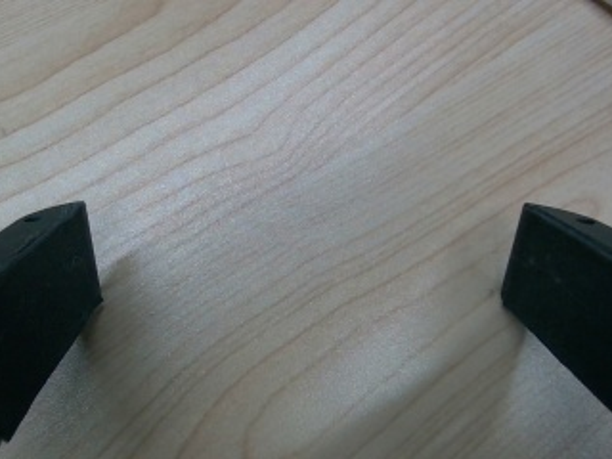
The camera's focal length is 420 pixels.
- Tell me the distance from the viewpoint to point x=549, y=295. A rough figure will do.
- 3 in
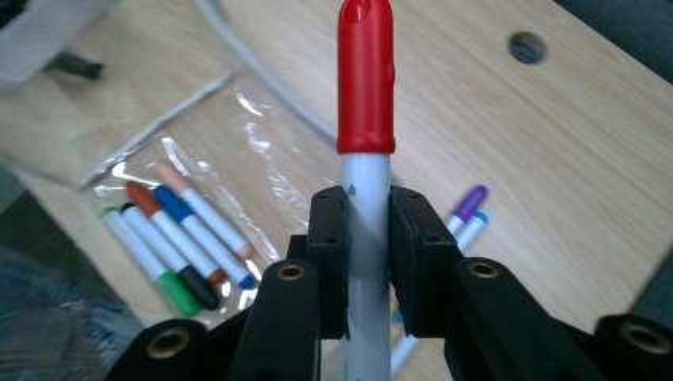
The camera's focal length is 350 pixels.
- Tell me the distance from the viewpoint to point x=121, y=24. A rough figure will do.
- 16 in
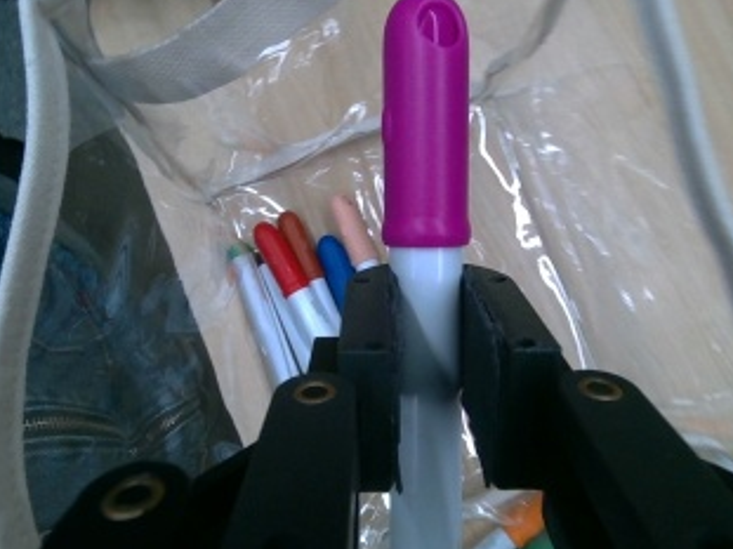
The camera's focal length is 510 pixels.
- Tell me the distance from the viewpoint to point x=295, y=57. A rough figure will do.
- 14 in
